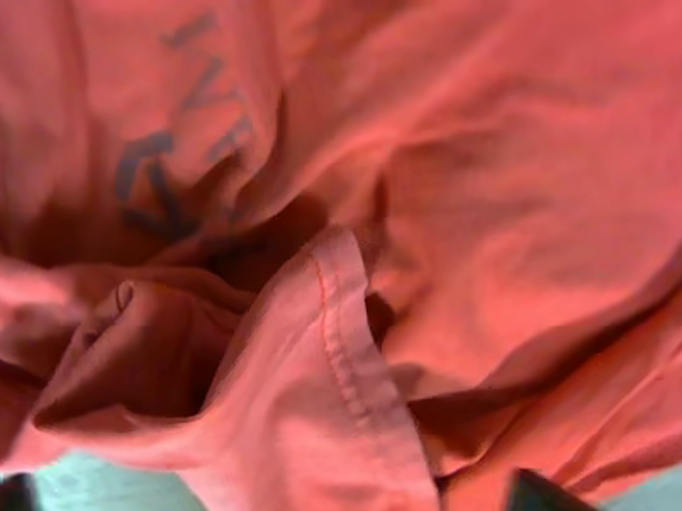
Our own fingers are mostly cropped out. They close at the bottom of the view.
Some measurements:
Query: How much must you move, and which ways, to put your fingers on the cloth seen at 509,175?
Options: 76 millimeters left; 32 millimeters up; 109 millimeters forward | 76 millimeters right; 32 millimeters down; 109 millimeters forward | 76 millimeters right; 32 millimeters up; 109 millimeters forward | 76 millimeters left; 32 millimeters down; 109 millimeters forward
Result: 76 millimeters right; 32 millimeters up; 109 millimeters forward
